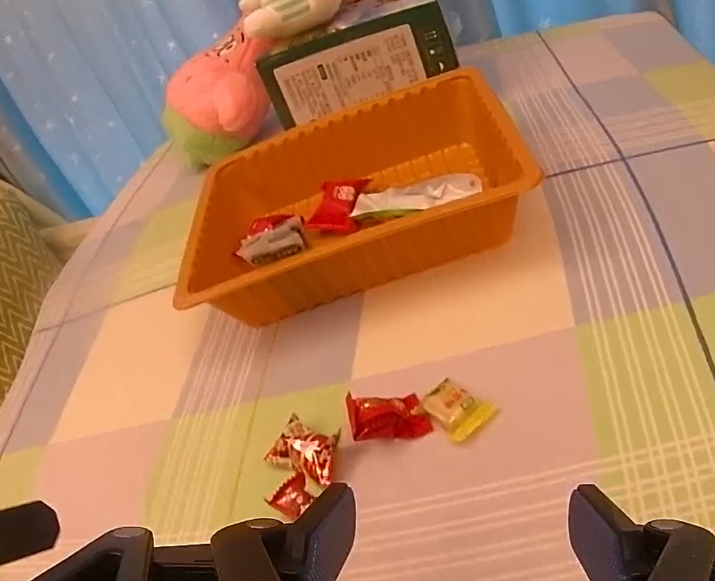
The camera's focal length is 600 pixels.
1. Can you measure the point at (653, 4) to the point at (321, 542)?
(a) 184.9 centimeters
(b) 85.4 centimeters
(b) 85.4 centimeters
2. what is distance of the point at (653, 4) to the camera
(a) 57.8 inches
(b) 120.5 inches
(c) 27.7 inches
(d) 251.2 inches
(c) 27.7 inches
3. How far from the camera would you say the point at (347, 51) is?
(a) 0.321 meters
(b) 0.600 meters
(b) 0.600 meters
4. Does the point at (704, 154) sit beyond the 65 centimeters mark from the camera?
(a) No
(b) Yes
(a) No
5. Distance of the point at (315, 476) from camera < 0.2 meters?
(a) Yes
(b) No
(b) No
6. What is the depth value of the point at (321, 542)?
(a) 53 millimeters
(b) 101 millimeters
(b) 101 millimeters
